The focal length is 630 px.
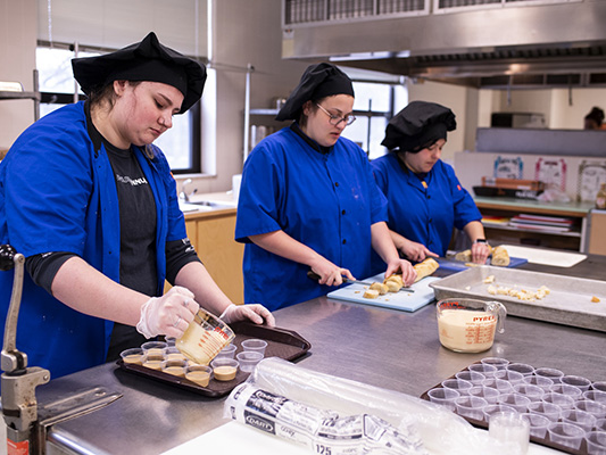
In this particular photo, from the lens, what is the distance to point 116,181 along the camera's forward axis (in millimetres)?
1711

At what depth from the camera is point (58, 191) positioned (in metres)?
1.50

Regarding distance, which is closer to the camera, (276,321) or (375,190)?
(276,321)

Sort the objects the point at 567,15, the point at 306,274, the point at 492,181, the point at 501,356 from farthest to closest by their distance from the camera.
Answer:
the point at 492,181
the point at 567,15
the point at 306,274
the point at 501,356

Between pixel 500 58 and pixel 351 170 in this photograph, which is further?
pixel 500 58

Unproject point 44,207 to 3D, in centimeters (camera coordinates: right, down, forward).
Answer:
(-60, -5, 146)

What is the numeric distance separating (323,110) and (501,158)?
3700 millimetres

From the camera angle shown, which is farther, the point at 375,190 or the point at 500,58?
the point at 500,58

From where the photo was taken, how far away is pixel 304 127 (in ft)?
8.55

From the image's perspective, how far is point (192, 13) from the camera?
18.0 feet

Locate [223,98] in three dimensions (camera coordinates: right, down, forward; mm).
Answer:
(-739, -1198, 5819)

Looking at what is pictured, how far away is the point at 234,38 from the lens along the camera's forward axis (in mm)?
5867

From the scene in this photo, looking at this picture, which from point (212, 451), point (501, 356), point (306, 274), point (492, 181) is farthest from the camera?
point (492, 181)

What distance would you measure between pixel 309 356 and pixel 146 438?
570mm

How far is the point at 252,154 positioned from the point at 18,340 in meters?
1.18

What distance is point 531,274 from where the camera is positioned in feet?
7.99

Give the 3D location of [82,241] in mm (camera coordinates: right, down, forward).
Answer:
(-539, 35, 1526)

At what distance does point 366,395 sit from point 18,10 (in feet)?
12.9

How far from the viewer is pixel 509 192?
5.54 meters

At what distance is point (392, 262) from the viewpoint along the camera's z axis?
250 cm

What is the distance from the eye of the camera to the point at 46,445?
120 centimetres

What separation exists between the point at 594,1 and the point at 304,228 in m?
1.90

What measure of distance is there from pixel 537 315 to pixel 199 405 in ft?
3.96
